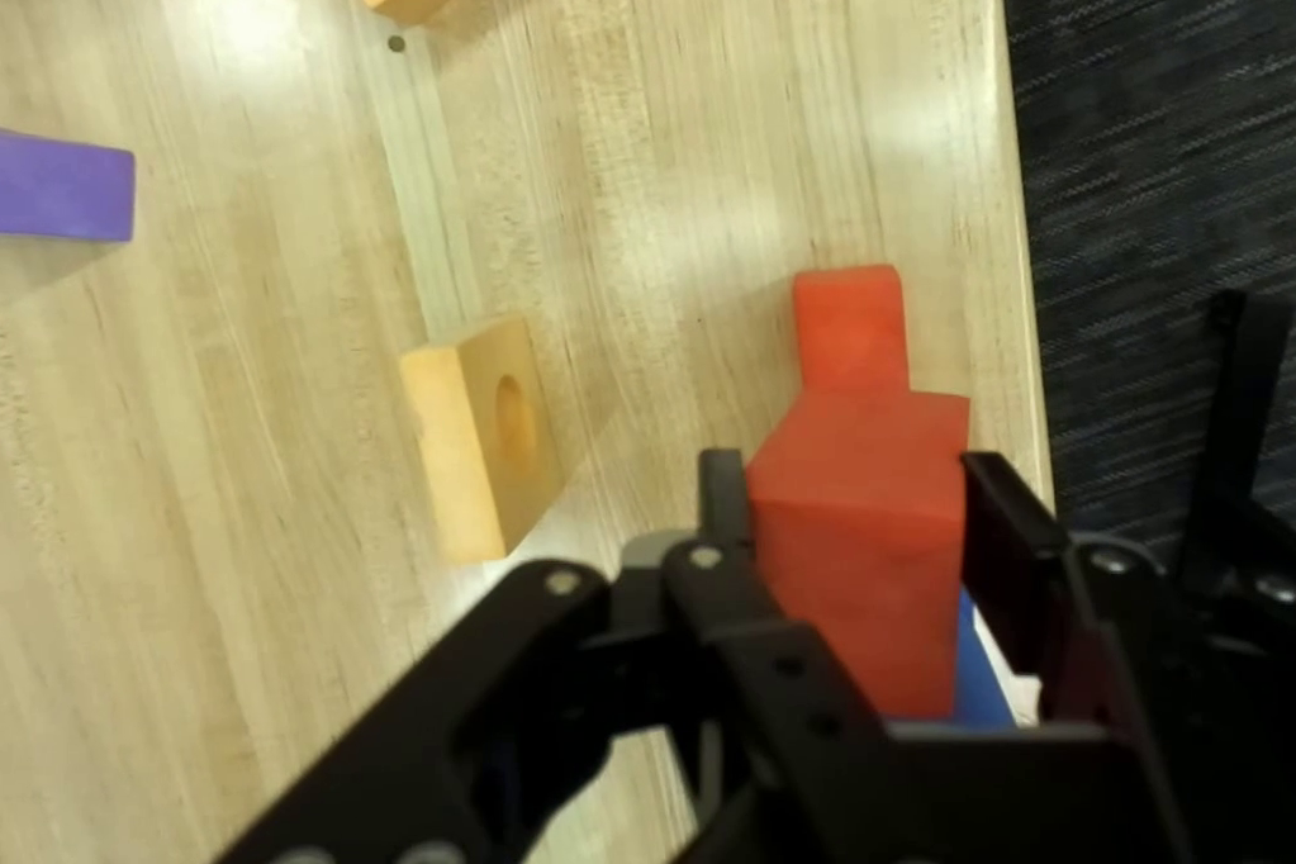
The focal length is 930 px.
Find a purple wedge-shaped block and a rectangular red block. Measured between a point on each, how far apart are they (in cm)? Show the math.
Purple wedge-shaped block: pixel (14, 180), depth ≈ 35.4 cm
Rectangular red block: pixel (862, 585), depth ≈ 15.3 cm
Difference in the image plane ≈ 30.8 cm
Depth difference = 35.4 - 15.3 = 20.1 cm
Total distance = sqrt(difference in the image plane^2 + depth difference^2) = sqrt(30.8^2 + 20.1^2) = 36.8 cm
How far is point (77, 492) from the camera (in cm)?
42.1
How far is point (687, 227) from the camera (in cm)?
35.6
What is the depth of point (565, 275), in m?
0.37
